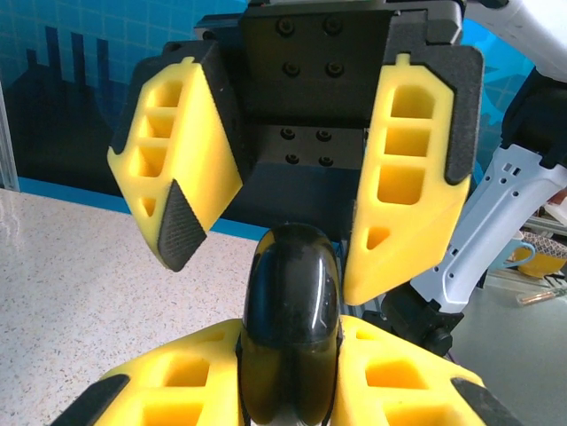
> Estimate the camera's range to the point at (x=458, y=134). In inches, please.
3.3 in
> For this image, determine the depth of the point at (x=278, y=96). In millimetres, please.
139 mm
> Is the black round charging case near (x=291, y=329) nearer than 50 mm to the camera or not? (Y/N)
N
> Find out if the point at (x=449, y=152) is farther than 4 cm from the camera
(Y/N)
Y
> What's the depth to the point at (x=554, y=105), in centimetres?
32.8 cm
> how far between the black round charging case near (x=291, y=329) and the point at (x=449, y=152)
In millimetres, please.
56 mm
